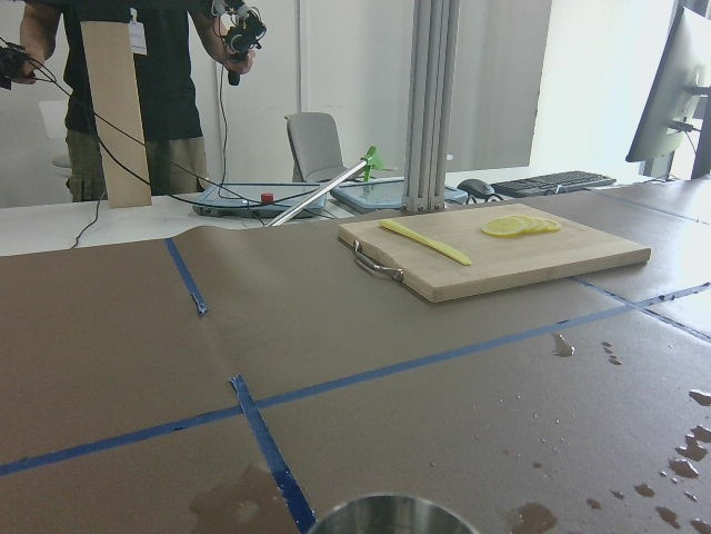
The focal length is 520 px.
> What depth would a depth sensor at the camera report for the spot at pixel column 671, row 53?
106.9 centimetres
> Please report the distance between the lens and the spot at pixel column 660, row 224.
81.5 centimetres
> how far away is the spot at pixel column 9, row 432 from the camera in this shot
32.8 centimetres
> Estimate how far from the lens the spot at pixel column 602, row 470 is.
30.9 centimetres
